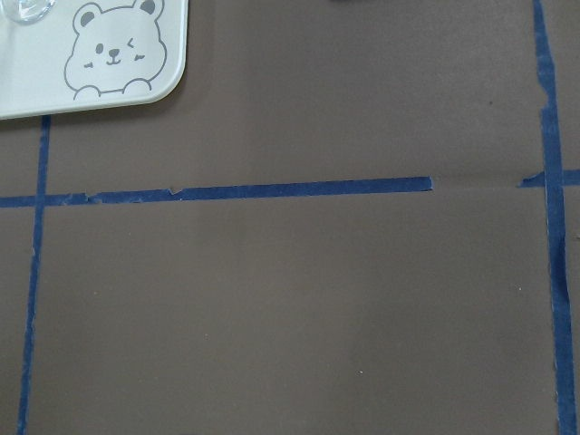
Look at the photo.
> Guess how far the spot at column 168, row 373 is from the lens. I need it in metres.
It's roughly 0.32 metres from the lens.
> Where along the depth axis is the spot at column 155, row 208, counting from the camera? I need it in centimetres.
Maybe 33 centimetres.
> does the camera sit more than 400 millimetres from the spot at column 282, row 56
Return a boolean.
false
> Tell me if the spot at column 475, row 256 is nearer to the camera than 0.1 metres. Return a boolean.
false
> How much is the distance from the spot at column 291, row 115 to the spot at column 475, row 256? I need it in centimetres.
They're about 16 centimetres apart.
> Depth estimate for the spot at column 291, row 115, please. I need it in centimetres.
31 centimetres.
